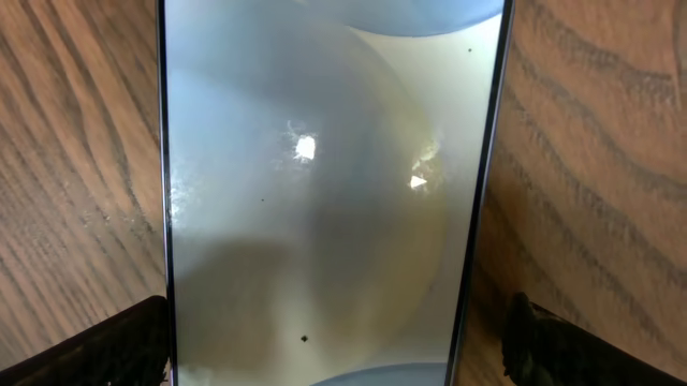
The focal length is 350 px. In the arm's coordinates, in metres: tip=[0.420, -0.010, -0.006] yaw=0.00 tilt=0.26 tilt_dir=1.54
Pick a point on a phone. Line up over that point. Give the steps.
Phone: at (323, 193)
Spot straight below the gripper: (341, 316)
Offset right in the picture ≈ -0.005 m
Offset up in the picture ≈ 0.035 m
Picture right, in the arm's axes = (cos(yaw), sin(yaw)) = (cos(0.00), sin(0.00)) = (1.000, 0.000)
Picture up, in the arm's axes = (-sin(yaw), cos(yaw)) = (0.000, 1.000)
Move = offset right × picture right + offset up × picture up = -0.005 × (1.000, 0.000) + 0.035 × (0.000, 1.000) = (-0.005, 0.035) m
Target = tip + move = (0.420, -0.010) + (-0.005, 0.035) = (0.415, 0.025) m
Length of the move = √((-0.005)² + 0.035²) = 0.035 m
Lined up before moving (within 0.02 m)? 0.035 ≥ 0.02, so no
